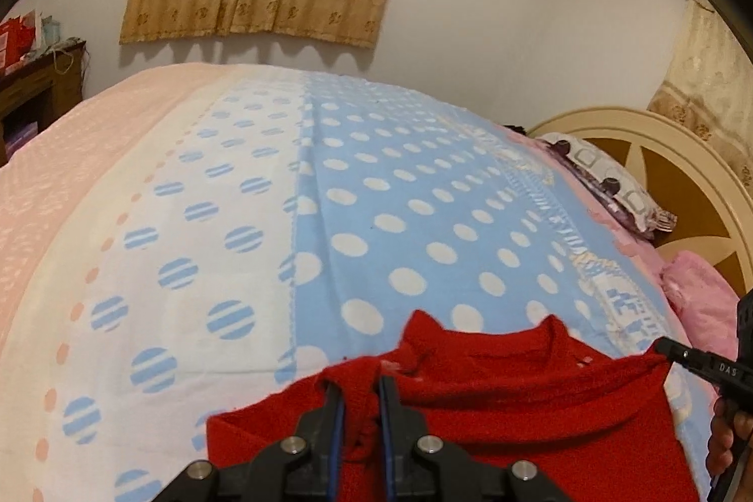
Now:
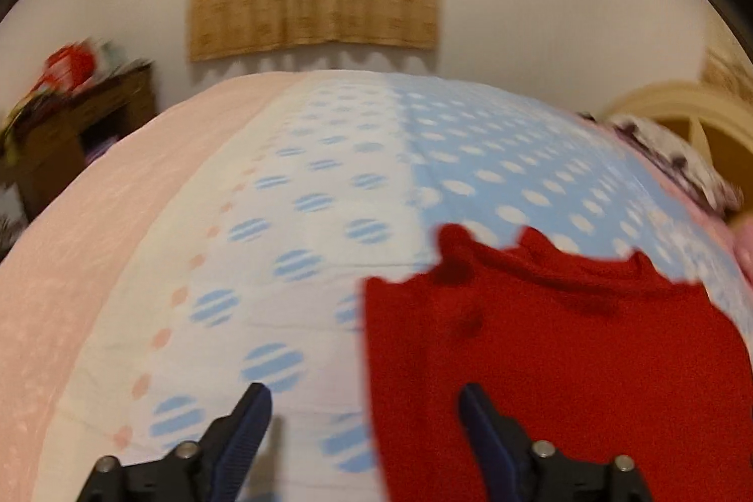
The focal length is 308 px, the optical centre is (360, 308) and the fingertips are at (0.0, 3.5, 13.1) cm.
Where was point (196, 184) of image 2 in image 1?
[70, 233]
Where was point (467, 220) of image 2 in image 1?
[348, 298]
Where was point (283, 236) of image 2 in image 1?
[142, 325]
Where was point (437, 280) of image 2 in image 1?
[295, 402]
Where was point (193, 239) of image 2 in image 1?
[59, 320]
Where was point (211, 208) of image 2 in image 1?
[78, 275]
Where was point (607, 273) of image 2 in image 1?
[511, 356]
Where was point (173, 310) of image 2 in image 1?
[47, 416]
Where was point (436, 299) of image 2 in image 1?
[291, 428]
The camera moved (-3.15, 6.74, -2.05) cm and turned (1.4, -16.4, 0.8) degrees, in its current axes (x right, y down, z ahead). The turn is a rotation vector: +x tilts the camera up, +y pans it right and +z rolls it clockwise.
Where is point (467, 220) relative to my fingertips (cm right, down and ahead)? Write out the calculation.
Same point in image 1: (348, 298)
Lens distortion: too large to triangulate
Depth ≈ 23.0 cm
Right of the camera ≈ 8.6 cm
Down from the camera ≈ -7.1 cm
From the fingertips = (right, down, depth) − fingertips = (8.6, -7.1, 23.0) − (0.0, 3.5, 13.1) = (8.6, -10.6, 9.9) cm
Between the fingers? no
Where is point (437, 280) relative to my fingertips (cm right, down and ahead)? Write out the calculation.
Same point in image 1: (295, 402)
Lens distortion: small
With the camera's turn undone = (295, 402) rotated by (-1.4, 16.4, -0.8) degrees = (385, 409)
Disparity in y = 409 − 280 = 129 px
Pixels from centre = 409 − 308 = 101 px
Depth = (focal length × move down − pixels from centre × move ahead) ÷ disparity = (308 × 6.74 − 101 × (-2.05)) ÷ 129 = (2075.92 − (-207.05)) ÷ 129 = 2282.97 ÷ 129 = 17.7 cm
Right of the camera ≈ 4.6 cm
Down from the camera ≈ -1.7 cm
From the fingertips = (right, down, depth) − fingertips = (4.6, -1.7, 17.7) − (0.0, 3.5, 13.1) = (4.6, -5.2, 4.6) cm
Between the fingers? no
